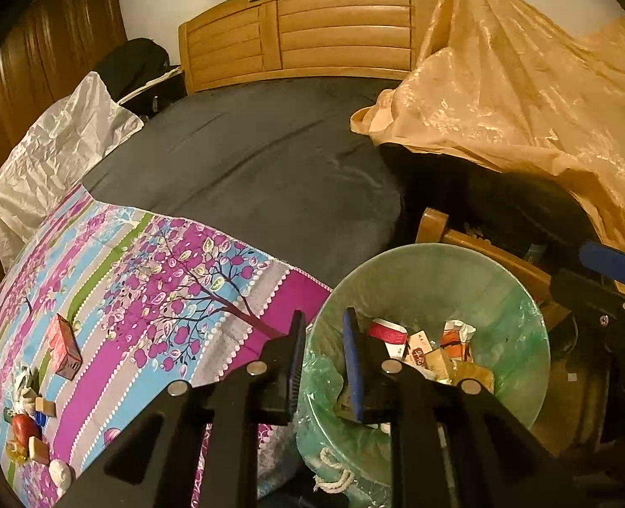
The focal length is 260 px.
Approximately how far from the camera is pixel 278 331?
0.287 meters

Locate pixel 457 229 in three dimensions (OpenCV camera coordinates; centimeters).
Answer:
(30.7, -5.2, 48.8)

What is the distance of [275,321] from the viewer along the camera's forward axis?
0.295 meters

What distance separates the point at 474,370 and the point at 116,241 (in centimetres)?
69.5

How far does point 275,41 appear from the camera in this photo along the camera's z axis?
35.54 inches

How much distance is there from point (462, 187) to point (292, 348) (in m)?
0.554

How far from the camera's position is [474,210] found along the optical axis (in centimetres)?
46.7

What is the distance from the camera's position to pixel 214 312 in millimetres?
309

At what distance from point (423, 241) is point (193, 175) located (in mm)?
533

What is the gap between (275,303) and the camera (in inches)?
12.16

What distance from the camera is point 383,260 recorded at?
0.266 meters

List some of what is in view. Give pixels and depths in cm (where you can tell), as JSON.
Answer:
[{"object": "flowered bedspread", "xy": [162, 298], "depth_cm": 34.0}, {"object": "small red box", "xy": [63, 351]}, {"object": "green-lined bin", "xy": [496, 302], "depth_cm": 24.3}]

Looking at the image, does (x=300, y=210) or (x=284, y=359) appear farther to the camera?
(x=300, y=210)

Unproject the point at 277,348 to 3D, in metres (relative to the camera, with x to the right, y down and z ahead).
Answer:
(-0.013, 0.036, 0.093)

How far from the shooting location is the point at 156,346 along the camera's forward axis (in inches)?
11.31

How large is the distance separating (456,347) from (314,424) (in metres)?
0.207

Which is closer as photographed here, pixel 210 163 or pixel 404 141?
pixel 404 141

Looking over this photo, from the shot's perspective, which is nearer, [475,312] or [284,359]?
[284,359]
